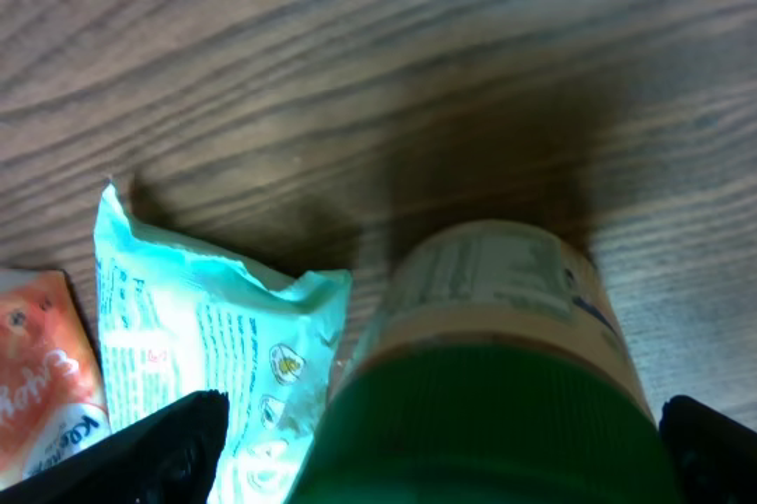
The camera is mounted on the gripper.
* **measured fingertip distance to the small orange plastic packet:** 16 cm
